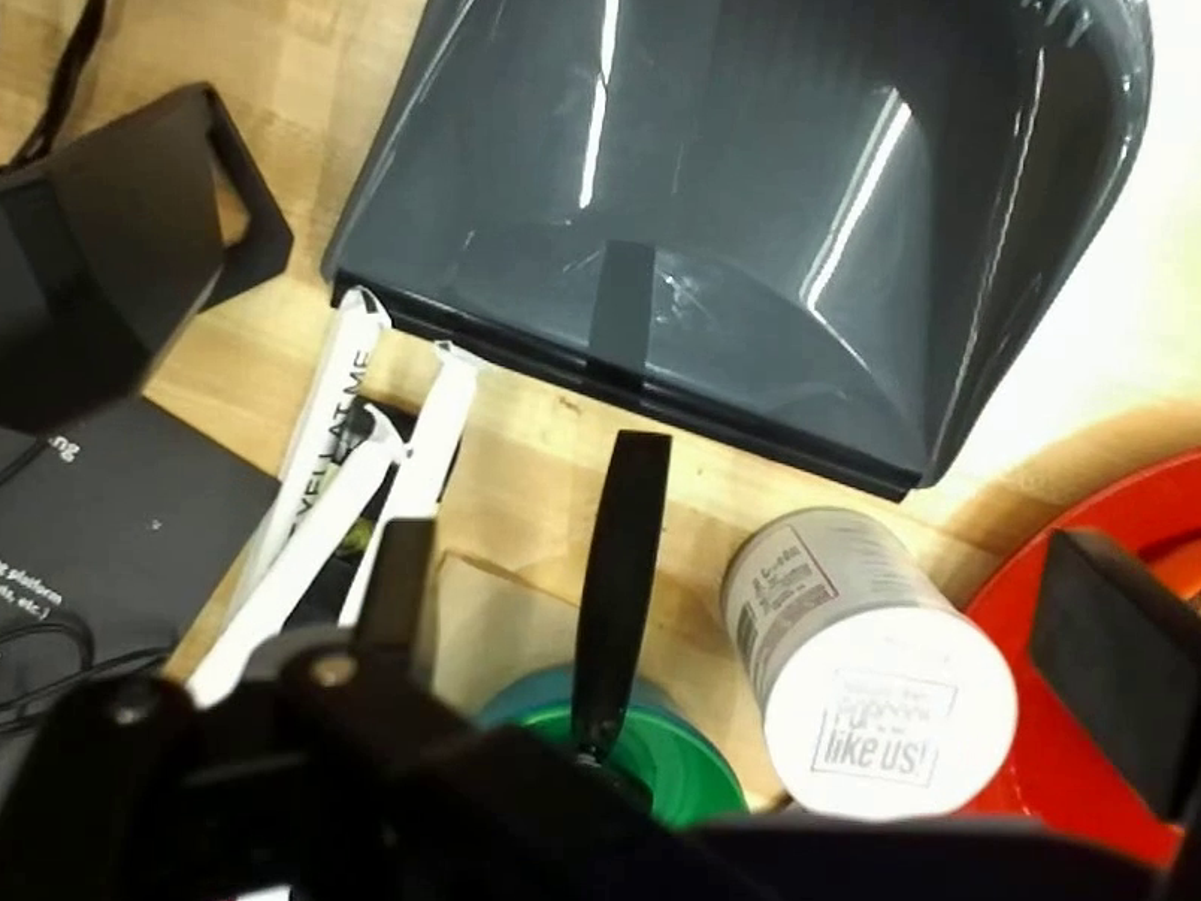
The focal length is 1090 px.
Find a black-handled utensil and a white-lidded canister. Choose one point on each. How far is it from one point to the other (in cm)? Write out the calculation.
Black-handled utensil: at (623, 579), depth ≈ 33.4 cm
White-lidded canister: at (874, 710), depth ≈ 34.1 cm
Difference in the image plane ≈ 8.9 cm
Depth difference = 34.1 - 33.4 = 0.7 cm
Straight-line distance = √(difference in the image plane² + depth difference²) = √(8.9² + 0.7²) = 8.9 cm
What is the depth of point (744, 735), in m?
0.445
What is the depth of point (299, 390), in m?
0.400
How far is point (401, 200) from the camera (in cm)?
37.1
